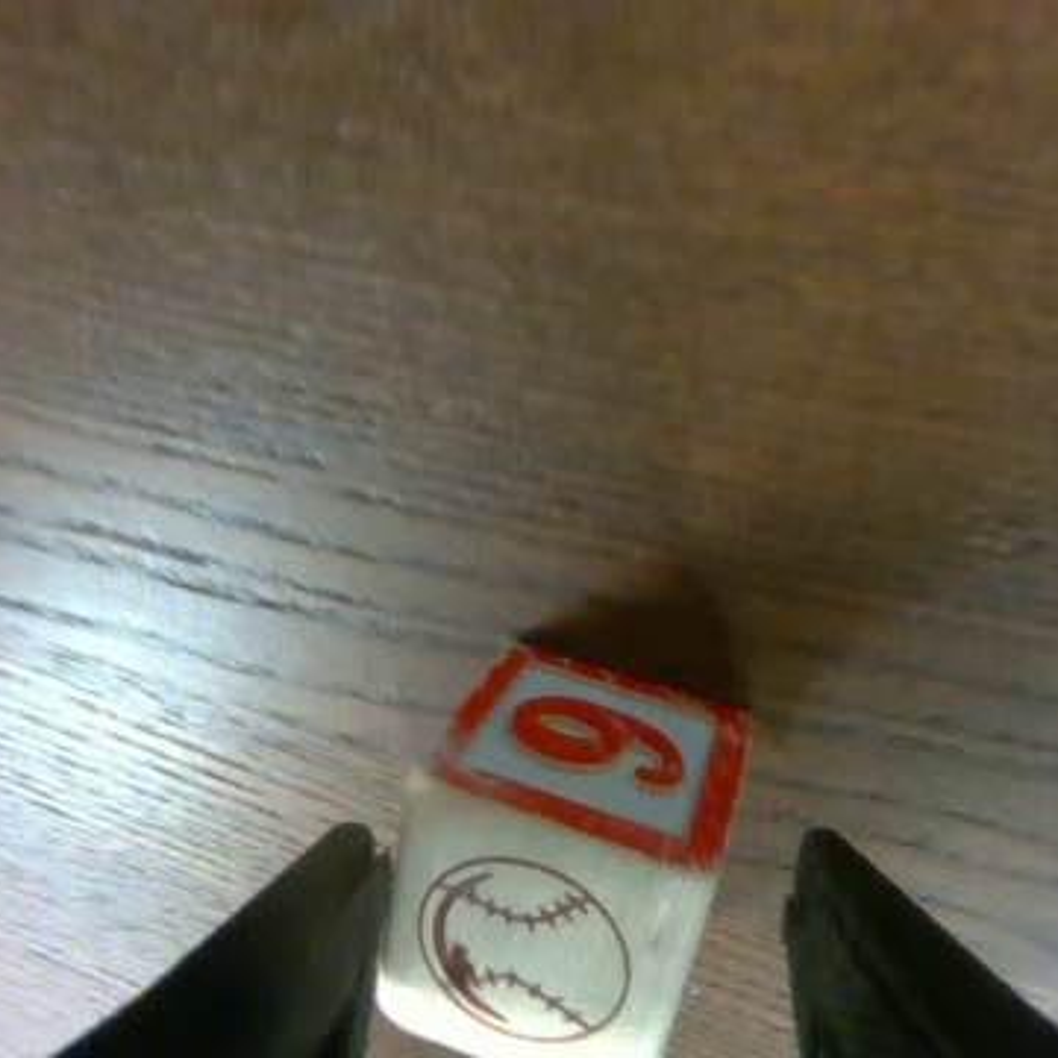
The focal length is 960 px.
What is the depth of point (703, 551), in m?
0.10
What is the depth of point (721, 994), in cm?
12.2
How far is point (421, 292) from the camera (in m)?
0.10
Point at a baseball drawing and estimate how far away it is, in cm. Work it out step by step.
Location: (518, 936)
Edge pixels: (423, 899), (623, 999)
Apparent size = √((623 − 423)² + (999 − 899)²) = 224 px
Physical size ≈ 2.0 cm
Depth = focal length × physical size / apparent size = 960 × 2.0 / 224 = 8.6 cm
